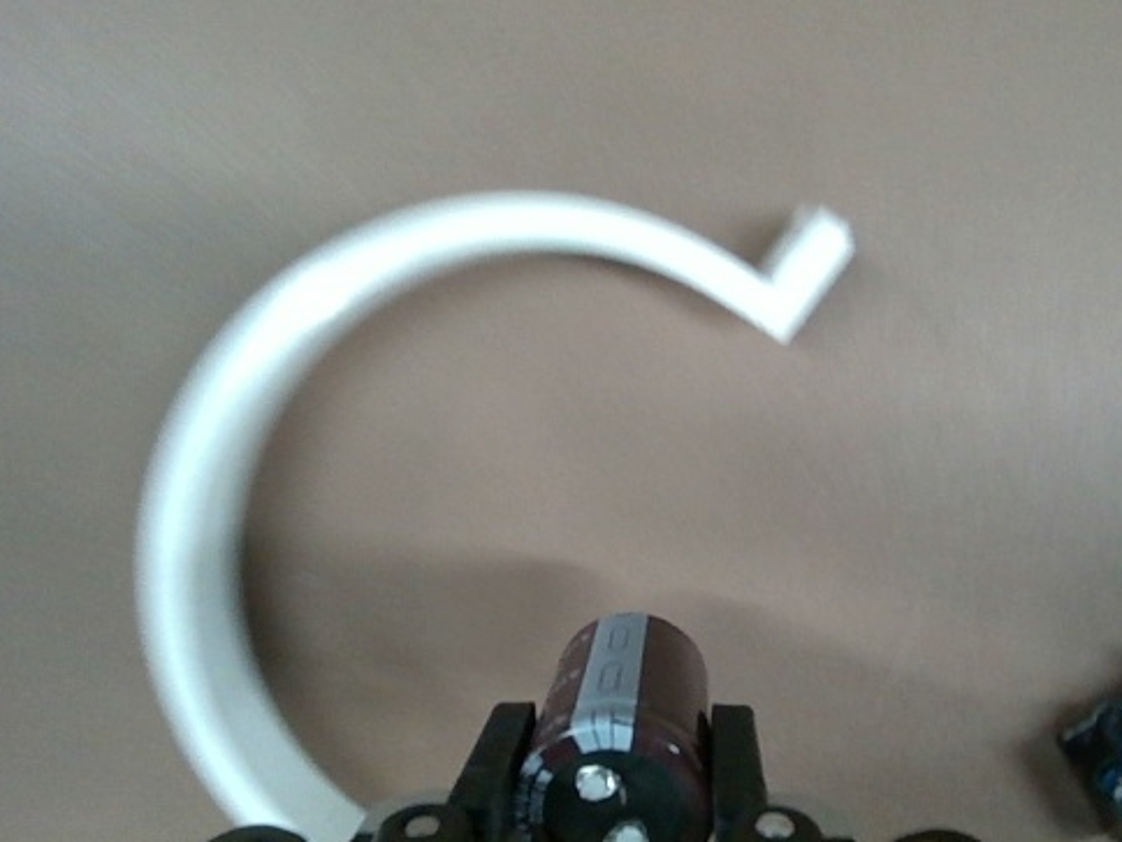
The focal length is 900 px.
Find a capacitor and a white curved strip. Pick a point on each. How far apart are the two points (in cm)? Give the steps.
Capacitor: at (615, 782), depth ≈ 12.6 cm
White curved strip: at (260, 775), depth ≈ 18.9 cm
Offset across the image ≈ 8.2 cm
Depth offset = 18.9 − 12.6 = 6.3 cm
Straight-line distance = √(offset across the image² + depth offset²) = √(8.2² + 6.3²) = 10.3 cm
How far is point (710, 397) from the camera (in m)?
0.20
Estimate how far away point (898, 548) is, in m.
0.21
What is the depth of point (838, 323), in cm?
19.8
